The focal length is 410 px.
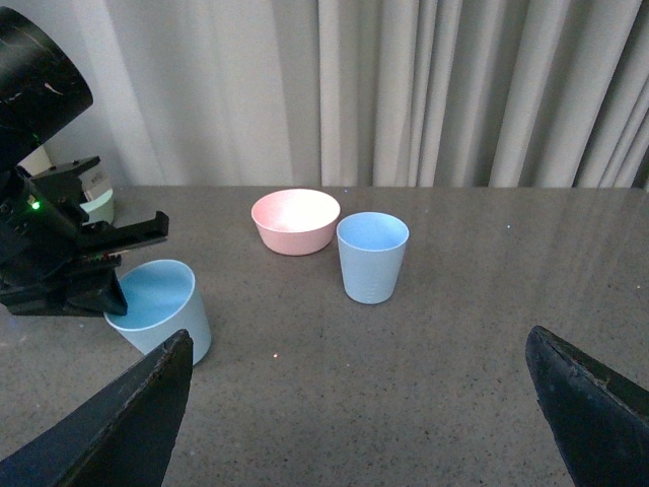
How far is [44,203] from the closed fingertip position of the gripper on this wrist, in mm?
254

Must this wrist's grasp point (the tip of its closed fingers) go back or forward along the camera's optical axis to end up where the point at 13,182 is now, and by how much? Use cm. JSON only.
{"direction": "forward", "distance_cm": 14.1}

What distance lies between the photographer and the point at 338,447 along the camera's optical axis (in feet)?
1.041

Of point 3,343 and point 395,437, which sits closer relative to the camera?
point 395,437

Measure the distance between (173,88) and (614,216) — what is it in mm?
726

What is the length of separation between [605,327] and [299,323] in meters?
0.326

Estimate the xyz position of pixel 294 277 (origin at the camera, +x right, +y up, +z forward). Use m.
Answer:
(-0.037, -0.036, 0.503)

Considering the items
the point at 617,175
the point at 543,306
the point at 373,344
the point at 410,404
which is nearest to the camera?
the point at 410,404

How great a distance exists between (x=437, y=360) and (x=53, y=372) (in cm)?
36.8

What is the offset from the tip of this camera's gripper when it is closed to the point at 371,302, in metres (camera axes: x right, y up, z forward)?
(0.045, -0.039, 0.354)

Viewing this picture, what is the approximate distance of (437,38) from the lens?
55.7cm

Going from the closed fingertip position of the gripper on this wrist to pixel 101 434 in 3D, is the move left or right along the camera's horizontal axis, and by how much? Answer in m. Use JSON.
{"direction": "left", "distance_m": 0.044}

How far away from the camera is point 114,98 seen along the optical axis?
0.648 m

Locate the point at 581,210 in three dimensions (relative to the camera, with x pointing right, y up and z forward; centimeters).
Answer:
(41.3, 6.1, 64.4)

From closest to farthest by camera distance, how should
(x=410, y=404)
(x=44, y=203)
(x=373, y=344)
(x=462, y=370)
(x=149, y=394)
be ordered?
(x=149, y=394)
(x=44, y=203)
(x=410, y=404)
(x=462, y=370)
(x=373, y=344)

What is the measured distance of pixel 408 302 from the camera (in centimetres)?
46.1

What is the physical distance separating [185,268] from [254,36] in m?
0.389

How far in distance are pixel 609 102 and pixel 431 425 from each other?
57.7 cm

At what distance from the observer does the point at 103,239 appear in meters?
0.291

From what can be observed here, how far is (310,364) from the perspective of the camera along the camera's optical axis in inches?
15.22

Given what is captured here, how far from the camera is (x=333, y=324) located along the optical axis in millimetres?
433

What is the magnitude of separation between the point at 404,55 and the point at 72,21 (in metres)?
0.491

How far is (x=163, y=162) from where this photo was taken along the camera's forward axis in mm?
713

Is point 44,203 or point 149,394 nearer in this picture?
point 149,394

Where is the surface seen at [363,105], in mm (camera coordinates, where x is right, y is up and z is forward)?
(62, 229, 644)

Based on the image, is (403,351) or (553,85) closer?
(403,351)

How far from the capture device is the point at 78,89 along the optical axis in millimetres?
225
